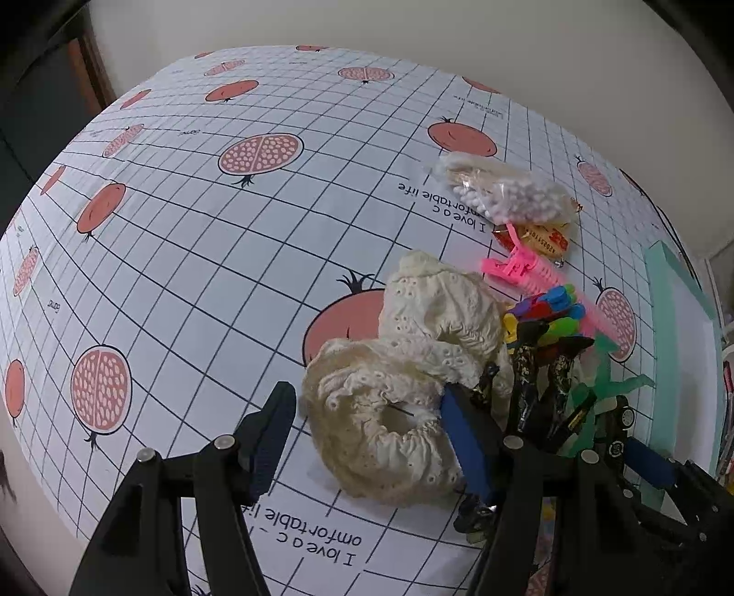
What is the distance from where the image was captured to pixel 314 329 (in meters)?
0.144

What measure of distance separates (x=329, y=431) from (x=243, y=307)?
0.274 ft

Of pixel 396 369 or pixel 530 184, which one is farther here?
pixel 530 184

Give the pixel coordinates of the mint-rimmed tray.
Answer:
(679, 330)

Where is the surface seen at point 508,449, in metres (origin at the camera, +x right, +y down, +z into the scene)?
(0.043, 0.041, 0.070)

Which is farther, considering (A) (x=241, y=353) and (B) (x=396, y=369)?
(A) (x=241, y=353)

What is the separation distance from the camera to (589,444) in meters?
0.095

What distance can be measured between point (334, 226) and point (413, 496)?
0.505 ft

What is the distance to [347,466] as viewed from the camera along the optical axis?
10.2cm

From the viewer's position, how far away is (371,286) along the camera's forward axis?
156 millimetres

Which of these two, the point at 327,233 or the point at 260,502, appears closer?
the point at 260,502

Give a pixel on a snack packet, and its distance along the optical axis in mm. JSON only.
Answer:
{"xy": [542, 236], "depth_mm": 154}

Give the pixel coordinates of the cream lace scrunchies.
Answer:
(404,367)

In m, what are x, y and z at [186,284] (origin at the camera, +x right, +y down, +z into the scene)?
(-0.110, -0.018, 0.148)

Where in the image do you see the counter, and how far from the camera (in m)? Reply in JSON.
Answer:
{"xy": [193, 239], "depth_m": 0.160}

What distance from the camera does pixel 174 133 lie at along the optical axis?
21.1cm

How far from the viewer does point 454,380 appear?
110mm

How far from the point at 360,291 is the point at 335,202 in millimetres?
68

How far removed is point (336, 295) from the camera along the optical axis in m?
0.152

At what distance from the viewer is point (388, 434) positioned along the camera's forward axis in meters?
0.101
